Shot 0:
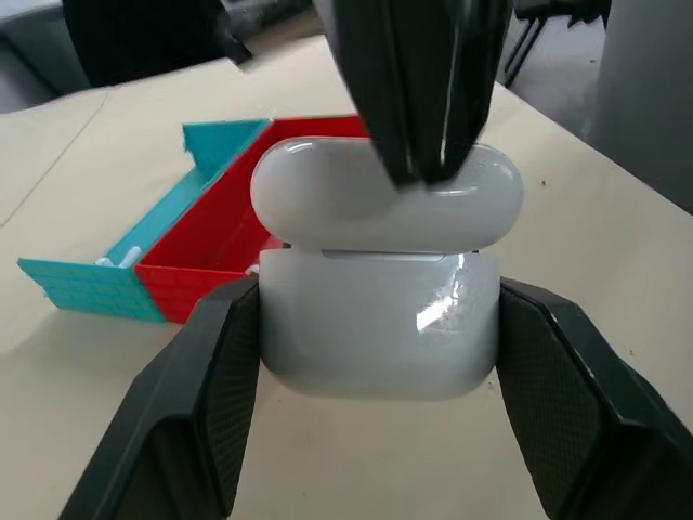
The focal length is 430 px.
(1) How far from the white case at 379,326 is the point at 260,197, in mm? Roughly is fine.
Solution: Roughly 33 millimeters in a straight line.
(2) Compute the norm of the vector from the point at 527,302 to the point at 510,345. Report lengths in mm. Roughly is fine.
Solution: About 10 millimeters.
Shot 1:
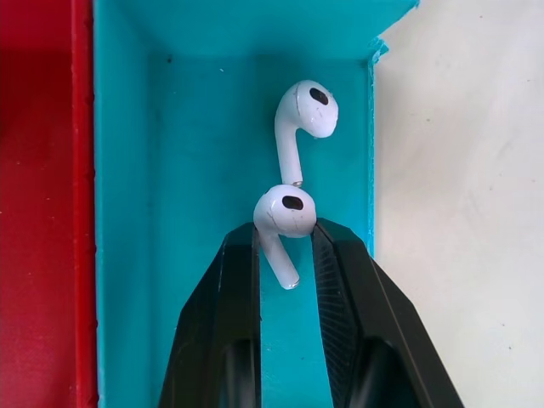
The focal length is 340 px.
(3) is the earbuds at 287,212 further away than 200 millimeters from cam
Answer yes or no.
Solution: no
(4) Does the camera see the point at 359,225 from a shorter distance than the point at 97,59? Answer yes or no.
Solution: no
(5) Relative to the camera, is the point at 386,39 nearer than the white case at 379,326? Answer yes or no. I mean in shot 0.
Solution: yes
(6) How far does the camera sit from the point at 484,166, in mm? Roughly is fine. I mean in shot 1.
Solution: 138 millimeters, roughly.
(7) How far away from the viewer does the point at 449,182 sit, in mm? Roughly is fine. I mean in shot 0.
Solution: 77 millimeters.
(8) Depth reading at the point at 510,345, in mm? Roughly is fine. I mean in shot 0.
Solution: Somewhere near 86 millimeters.
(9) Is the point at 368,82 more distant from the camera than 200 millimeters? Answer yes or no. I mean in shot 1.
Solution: no
